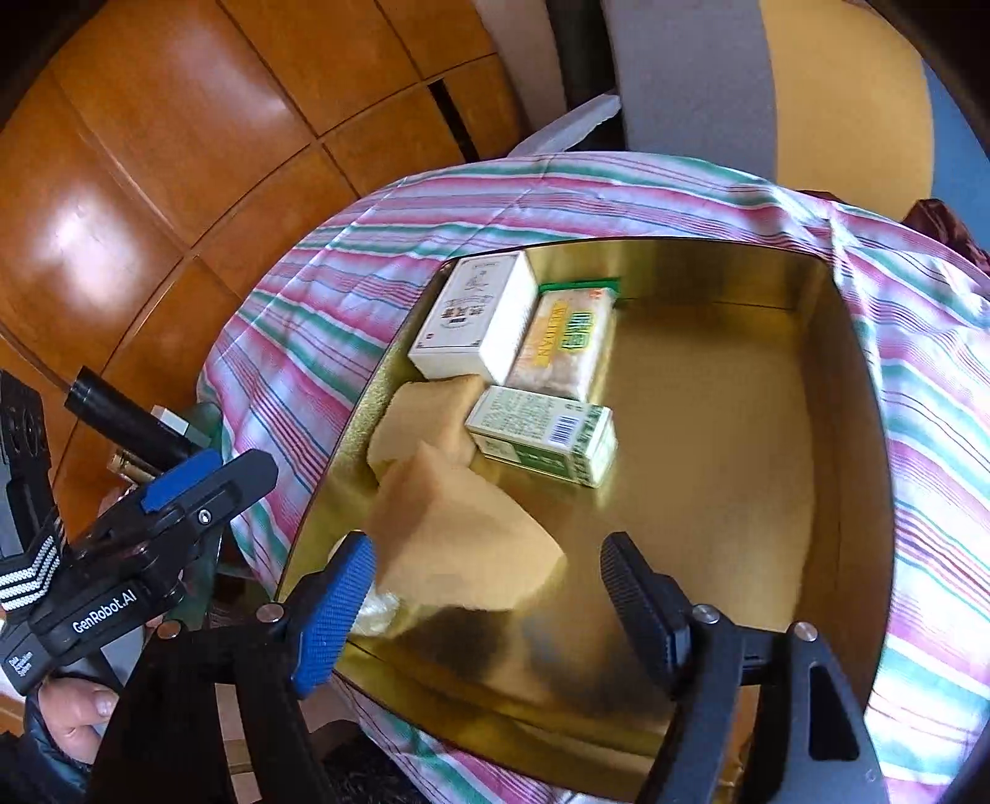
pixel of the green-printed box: (545, 436)
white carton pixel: (474, 319)
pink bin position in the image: not in the image
